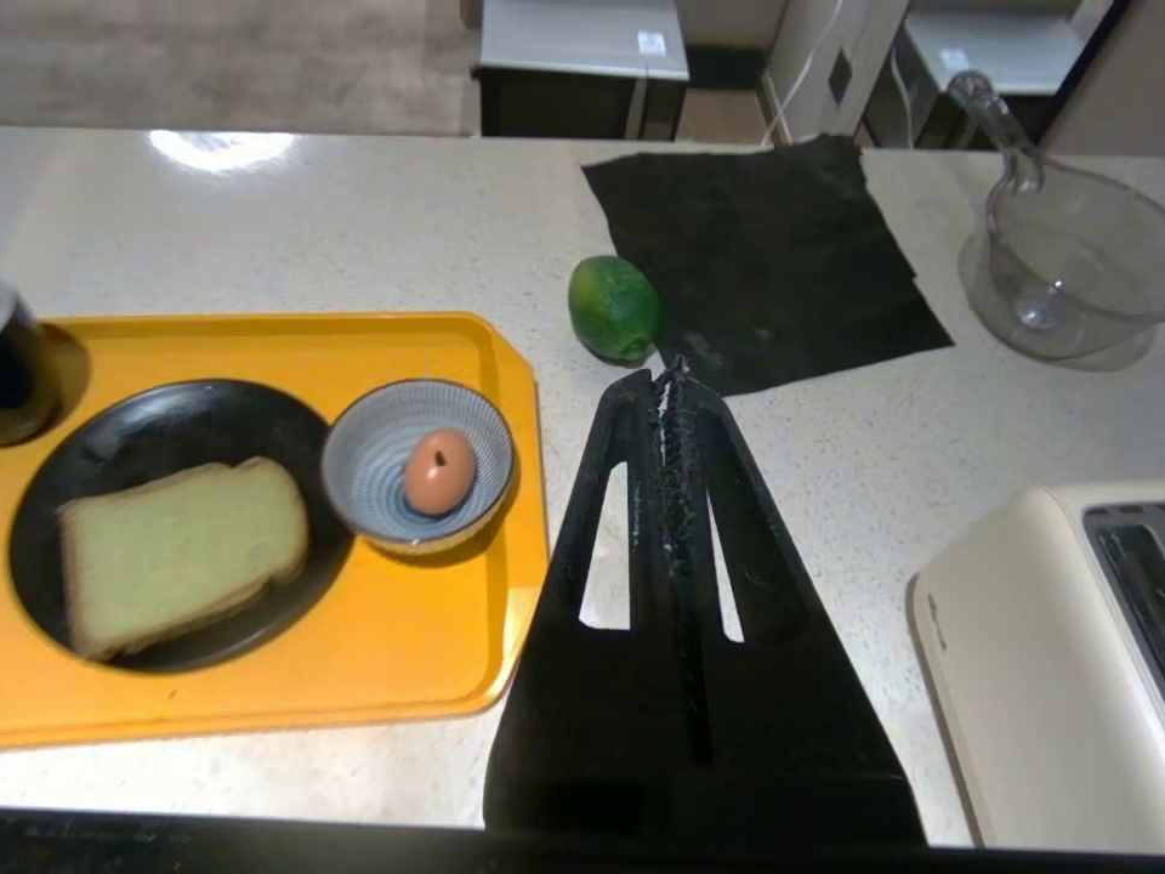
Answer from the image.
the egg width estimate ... 41 mm
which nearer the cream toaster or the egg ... the cream toaster
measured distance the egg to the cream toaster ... 369 mm
